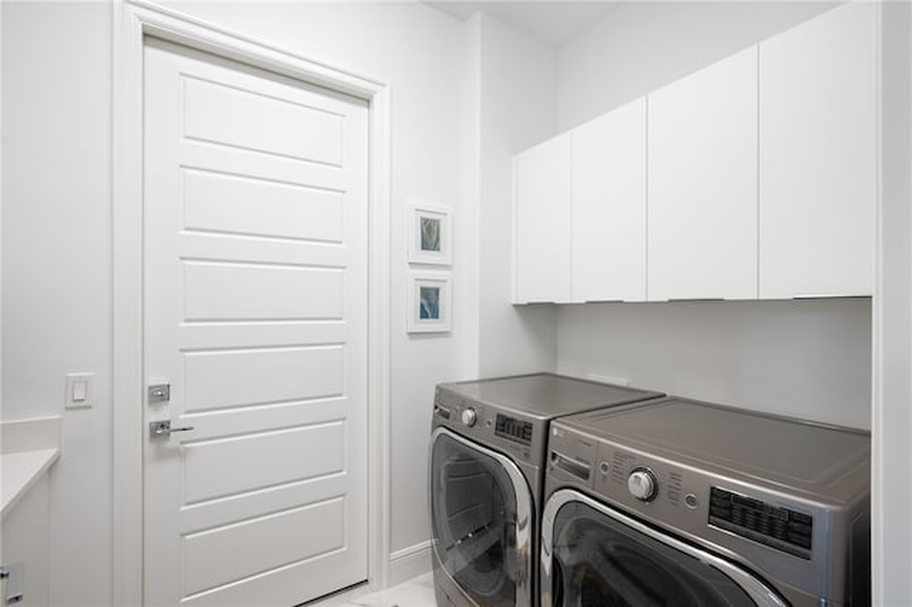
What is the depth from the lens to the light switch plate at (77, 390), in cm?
140.8
